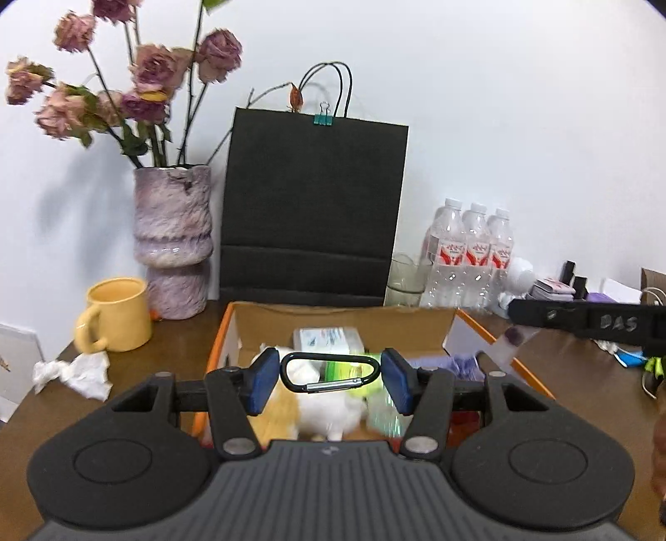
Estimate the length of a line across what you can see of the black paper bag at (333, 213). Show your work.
Physical span ~ 24.7 cm
Edge pixels: (223, 202), (396, 220)
Span in the image = sqrt((396 - 223)**2 + (220 - 202)**2) = 174 px
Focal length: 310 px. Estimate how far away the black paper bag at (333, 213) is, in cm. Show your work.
Depth = focal length * physical span / span in the image = 310 * 24.7 / 174 = 44.0 cm
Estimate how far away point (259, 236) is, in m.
0.430
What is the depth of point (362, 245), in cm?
45.0
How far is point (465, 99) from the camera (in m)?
0.496
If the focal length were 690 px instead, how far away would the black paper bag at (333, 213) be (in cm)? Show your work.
Depth = focal length * physical span / span in the image = 690 * 24.7 / 174 = 97.9 cm
